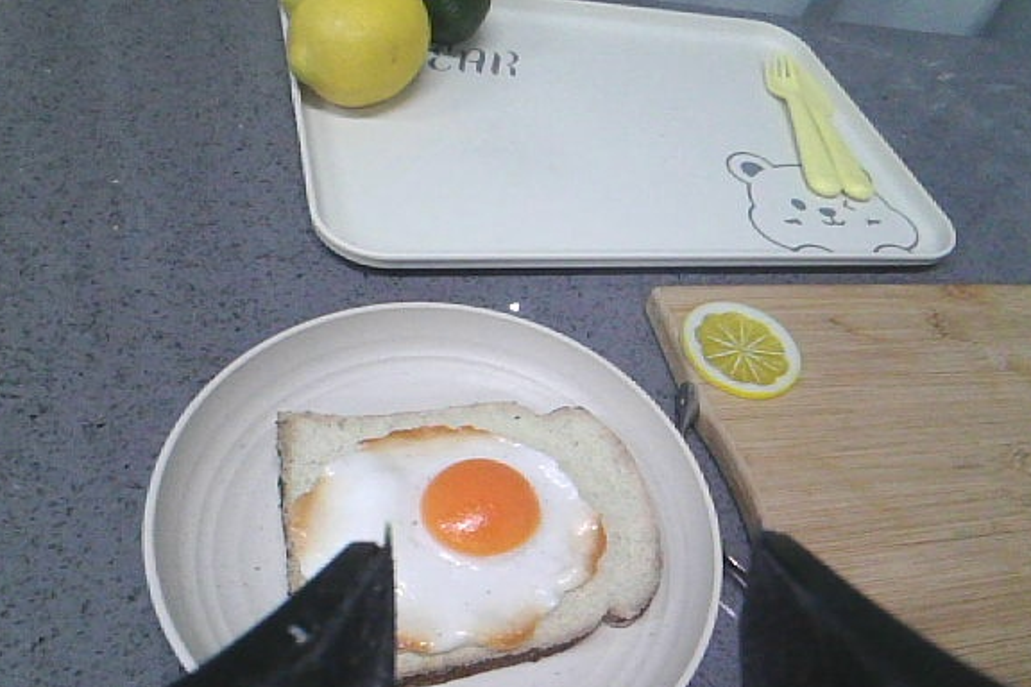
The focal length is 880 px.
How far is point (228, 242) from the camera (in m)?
0.402
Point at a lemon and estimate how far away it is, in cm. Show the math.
Location: (355, 50)
Edge pixels: (287, 52), (426, 52)
Size in the image = 426 - 287 = 139 px
Real size ~ 7.3 cm
Distance from the camera = focal length * real size / size in the image = 880 * 7.3 / 139 = 46.2 cm
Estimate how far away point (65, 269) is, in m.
0.369
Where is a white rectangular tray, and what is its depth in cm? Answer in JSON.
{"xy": [589, 133], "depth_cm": 53.4}
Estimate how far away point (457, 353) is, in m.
0.375
